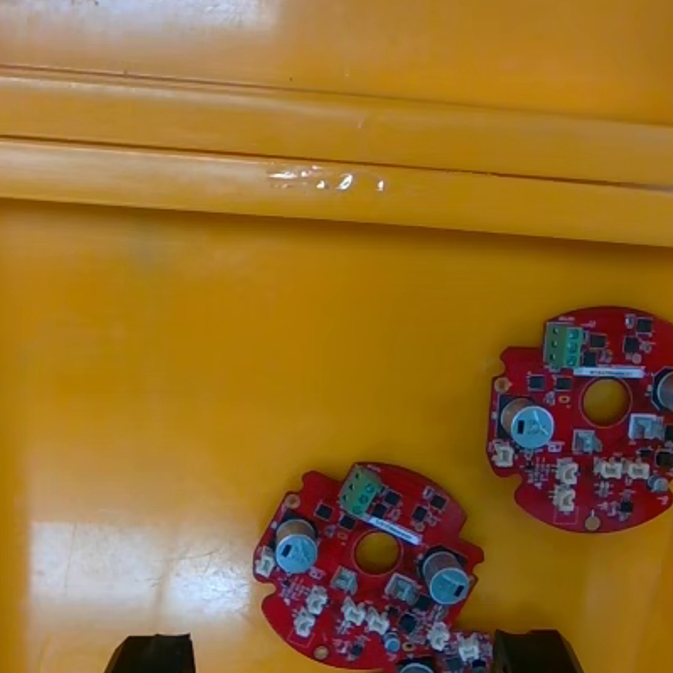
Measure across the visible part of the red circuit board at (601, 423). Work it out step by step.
Actual size: about 9.1 cm
Opposite edges: (601, 307), (601, 532)
Apparent size = 532 - 307 = 225 px
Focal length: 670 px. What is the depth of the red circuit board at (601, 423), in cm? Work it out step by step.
Distance = focal length * actual size / apparent size = 670 * 9.1 / 225 = 27.1 cm
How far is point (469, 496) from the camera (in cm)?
27.8
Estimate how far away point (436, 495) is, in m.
0.274
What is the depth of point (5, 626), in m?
0.290
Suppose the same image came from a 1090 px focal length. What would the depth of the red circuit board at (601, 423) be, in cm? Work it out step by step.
Distance = focal length * actual size / apparent size = 1090 * 9.1 / 225 = 44.1 cm
